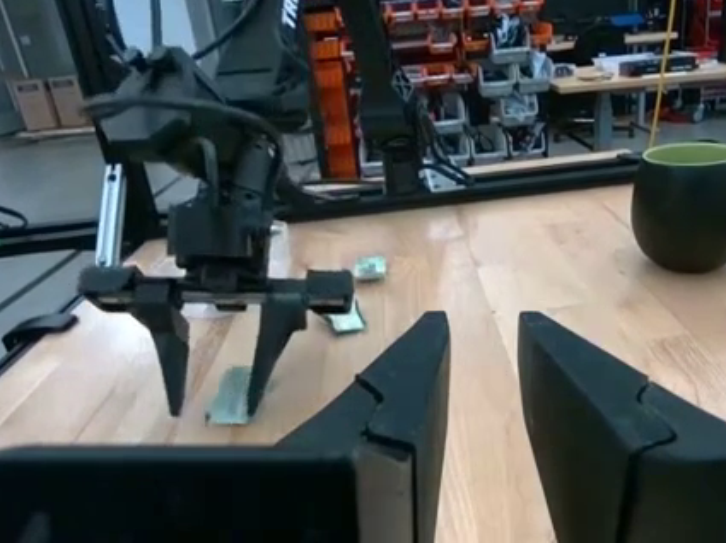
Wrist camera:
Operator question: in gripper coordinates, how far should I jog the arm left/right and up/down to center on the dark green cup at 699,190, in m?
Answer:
right by 0.218 meters; down by 0.069 meters
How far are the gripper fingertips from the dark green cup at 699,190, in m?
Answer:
0.421 meters
